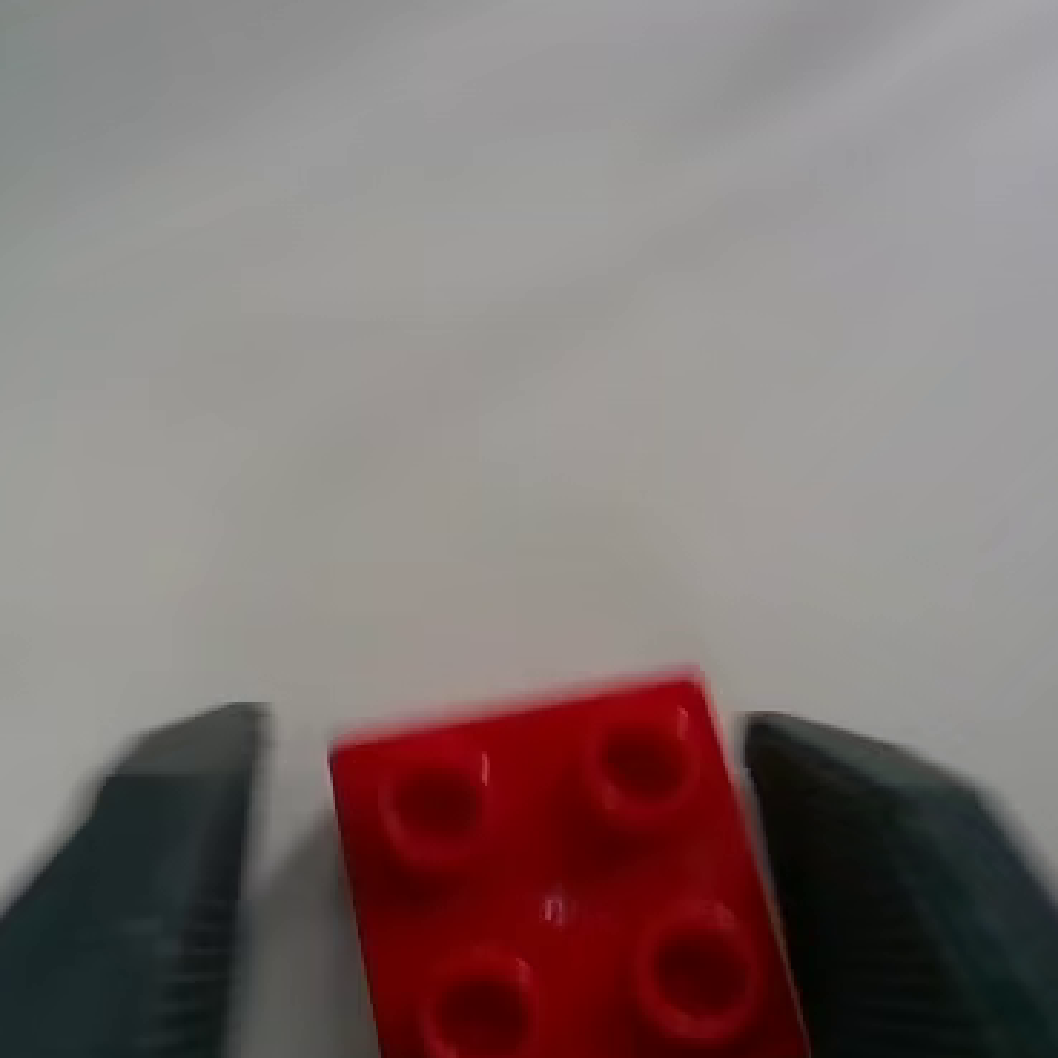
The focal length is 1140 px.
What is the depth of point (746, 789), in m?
0.110
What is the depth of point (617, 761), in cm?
9.6
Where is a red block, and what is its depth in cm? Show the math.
Position in the image: (566, 904)
Endpoints: (360, 946), (756, 867)
Apparent size = sqrt((756 - 360)**2 + (946 - 867)**2) = 404 px
True size ~ 3.3 cm
Depth = focal length * true size / apparent size = 1140 * 3.3 / 404 = 9.3 cm
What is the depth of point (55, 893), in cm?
7.3
